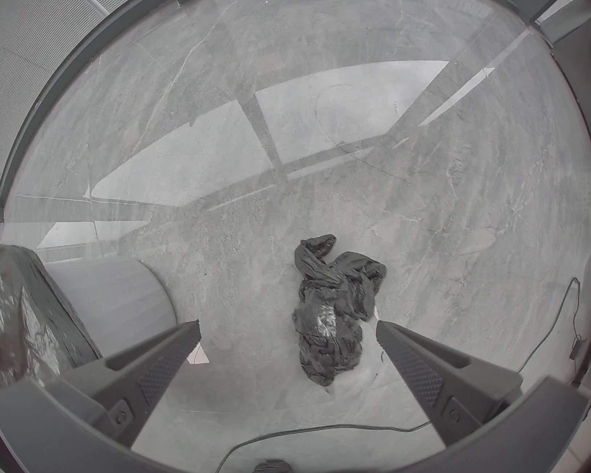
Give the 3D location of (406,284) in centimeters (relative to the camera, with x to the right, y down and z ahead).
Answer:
(14.1, 6.1, 21.5)

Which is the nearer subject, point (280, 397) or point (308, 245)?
point (308, 245)

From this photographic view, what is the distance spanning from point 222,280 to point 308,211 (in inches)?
5.63

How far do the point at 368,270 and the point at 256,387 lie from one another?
0.805 ft

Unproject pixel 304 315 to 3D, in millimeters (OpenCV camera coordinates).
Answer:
(9, 70, 160)

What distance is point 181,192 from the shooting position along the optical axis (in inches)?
8.56

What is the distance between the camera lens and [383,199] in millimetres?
212

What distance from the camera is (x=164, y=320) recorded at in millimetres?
206

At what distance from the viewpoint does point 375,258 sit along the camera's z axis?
0.719 ft

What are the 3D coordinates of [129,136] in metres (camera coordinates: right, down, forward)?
(-0.259, -0.157, 0.204)

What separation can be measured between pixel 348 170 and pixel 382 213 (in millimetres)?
66

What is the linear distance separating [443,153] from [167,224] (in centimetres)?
38.4

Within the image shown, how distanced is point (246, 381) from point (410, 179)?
0.36 m

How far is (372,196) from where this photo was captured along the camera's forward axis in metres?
0.21

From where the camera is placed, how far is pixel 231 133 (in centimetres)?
20.6

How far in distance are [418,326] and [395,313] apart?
46 mm

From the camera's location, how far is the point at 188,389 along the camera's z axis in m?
0.24

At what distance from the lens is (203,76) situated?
0.20 meters

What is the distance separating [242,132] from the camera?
0.21 meters
